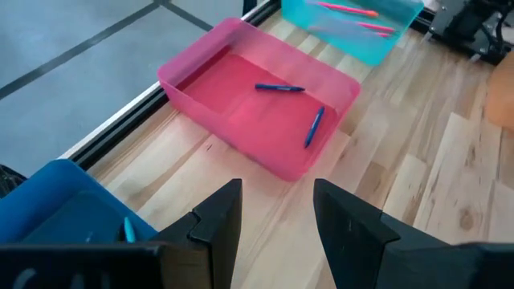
Input: What is the up/down distance the TCP must travel in the tool frame to align with the pink bin at (x=201, y=68)? A rough figure will do.
Output: Up by 29 millimetres
Input: What is the up/down distance the TCP must travel in the tool frame to align with the dark blue bin at (x=68, y=206)? A rough figure will do.
Output: Down by 126 millimetres
Input: what's the side-to-side gap from the fingers to the pink bin at (x=201, y=68)
A rough figure will do.
Output: Left by 112 millimetres
Input: After going 80 millimetres forward, am I still short of the dark blue bin at (x=68, y=206)? True or false?
Output: True
Input: With respect to the gripper, is the dark blue bin at (x=68, y=206) located on the left or on the right?
Output: Left
